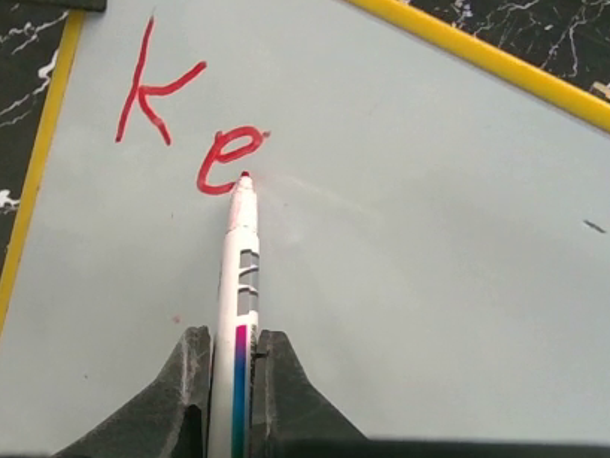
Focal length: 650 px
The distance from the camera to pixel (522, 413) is 18.7 centimeters.
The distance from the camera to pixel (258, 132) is 20.0 centimeters.
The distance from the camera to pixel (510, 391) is 18.7 centimeters.
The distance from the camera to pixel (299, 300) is 20.6 centimeters.
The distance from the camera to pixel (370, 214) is 19.2 centimeters.
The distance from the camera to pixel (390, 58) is 18.0 centimeters.
